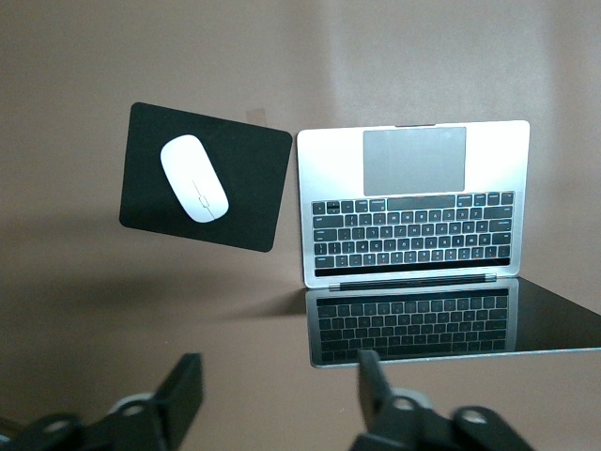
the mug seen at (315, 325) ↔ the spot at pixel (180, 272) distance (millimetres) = mug not found
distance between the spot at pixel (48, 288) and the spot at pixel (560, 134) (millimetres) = 719
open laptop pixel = (412, 208)
